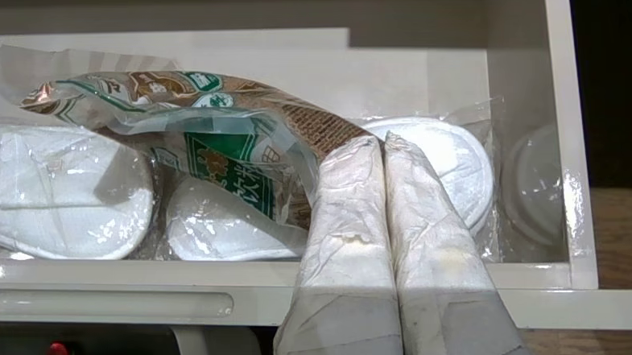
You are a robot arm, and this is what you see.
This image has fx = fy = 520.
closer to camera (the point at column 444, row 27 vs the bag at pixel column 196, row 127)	The bag at pixel column 196, row 127.
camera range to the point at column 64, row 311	28.3 centimetres.
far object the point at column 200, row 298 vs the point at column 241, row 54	The point at column 241, row 54.
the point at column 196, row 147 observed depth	29.9 centimetres.
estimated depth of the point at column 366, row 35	48.5 centimetres.
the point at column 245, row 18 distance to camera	50.2 centimetres.
